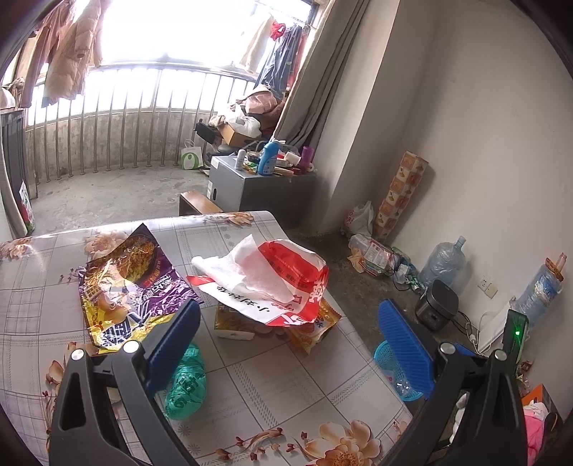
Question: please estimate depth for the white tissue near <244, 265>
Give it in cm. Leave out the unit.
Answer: 38.6

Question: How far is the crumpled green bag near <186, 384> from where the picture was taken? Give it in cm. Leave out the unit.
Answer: 17.3

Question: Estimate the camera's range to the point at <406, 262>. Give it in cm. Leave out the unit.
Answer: 153.8

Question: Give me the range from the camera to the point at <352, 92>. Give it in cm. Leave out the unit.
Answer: 112.7

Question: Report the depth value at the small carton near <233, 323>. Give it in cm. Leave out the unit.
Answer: 27.5

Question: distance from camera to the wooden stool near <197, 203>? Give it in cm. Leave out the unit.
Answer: 112.9

